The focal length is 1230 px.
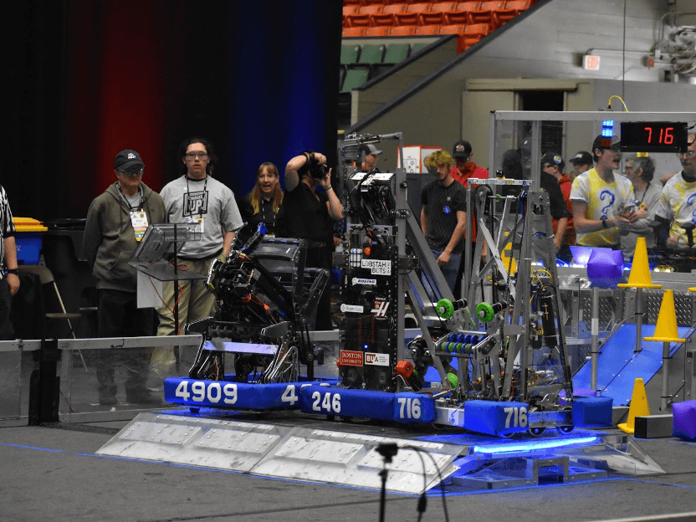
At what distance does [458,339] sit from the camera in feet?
24.2

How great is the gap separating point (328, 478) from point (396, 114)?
1276cm

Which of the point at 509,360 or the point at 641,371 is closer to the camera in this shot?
the point at 509,360

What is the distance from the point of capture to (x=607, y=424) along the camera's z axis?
7.76 metres

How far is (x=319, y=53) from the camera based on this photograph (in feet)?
45.5

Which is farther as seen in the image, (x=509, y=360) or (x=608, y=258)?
(x=608, y=258)

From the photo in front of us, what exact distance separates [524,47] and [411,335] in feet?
36.5

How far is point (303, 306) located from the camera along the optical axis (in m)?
8.57

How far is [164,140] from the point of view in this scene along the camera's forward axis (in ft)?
41.6

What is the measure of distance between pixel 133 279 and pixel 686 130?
15.6 ft

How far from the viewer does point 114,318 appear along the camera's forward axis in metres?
9.94

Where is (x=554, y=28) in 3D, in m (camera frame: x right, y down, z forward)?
(3.31, -3.72, 19.67)

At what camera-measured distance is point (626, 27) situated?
20141 millimetres

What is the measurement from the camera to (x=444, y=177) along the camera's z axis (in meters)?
12.2

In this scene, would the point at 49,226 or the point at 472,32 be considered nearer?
the point at 49,226

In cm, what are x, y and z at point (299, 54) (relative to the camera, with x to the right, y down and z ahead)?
(-54, -230, 1371)

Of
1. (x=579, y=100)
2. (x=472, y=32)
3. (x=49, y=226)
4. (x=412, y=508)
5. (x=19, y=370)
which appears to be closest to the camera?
(x=412, y=508)

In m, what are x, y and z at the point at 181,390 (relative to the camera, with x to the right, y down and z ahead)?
(-1.10, 0.85, 8.12)

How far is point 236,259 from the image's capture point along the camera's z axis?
824cm

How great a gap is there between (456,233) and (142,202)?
10.4 feet

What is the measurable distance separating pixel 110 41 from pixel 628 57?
34.9ft

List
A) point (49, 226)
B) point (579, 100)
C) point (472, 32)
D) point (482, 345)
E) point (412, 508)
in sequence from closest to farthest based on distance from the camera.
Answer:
point (412, 508), point (482, 345), point (49, 226), point (579, 100), point (472, 32)

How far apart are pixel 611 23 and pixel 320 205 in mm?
11268
